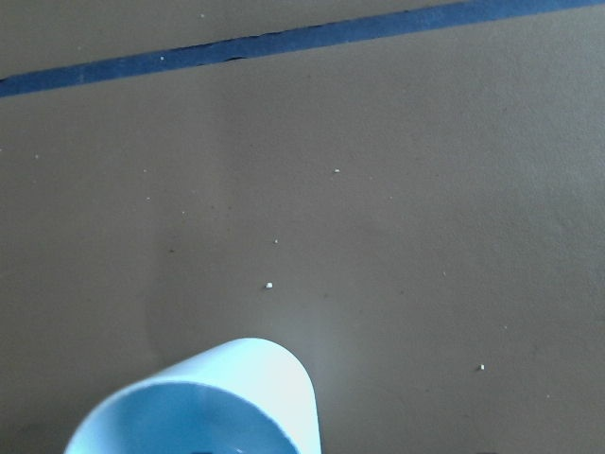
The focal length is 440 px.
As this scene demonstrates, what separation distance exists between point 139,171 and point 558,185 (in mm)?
190

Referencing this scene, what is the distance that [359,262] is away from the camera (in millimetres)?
198

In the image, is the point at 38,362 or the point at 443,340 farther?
the point at 38,362

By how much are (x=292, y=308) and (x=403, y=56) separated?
4.90 inches

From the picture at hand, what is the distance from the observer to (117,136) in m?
0.210

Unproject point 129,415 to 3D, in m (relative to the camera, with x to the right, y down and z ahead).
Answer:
(-0.062, 0.068, 0.156)

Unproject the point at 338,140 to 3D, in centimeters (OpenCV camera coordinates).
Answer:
(1.6, -3.9, 19.9)

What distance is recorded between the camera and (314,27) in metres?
0.199

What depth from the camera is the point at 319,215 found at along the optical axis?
7.87 inches

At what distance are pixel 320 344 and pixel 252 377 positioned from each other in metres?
0.068

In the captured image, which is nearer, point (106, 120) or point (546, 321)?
point (546, 321)

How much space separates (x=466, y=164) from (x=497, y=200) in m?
0.021

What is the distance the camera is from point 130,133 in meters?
0.209

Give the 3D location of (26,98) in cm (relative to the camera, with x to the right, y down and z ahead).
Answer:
(-13.7, -6.3, 21.5)

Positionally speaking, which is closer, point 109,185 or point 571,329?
point 571,329

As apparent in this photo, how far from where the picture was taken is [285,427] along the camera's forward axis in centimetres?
11.7

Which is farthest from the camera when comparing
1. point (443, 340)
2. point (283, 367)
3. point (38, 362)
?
point (38, 362)

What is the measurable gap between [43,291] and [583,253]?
0.251 meters

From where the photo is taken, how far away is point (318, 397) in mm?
201

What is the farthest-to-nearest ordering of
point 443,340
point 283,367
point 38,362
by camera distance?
1. point 38,362
2. point 443,340
3. point 283,367

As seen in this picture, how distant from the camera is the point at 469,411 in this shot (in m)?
0.194

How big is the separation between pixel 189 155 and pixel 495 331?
6.31 inches

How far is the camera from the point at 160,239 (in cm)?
20.8
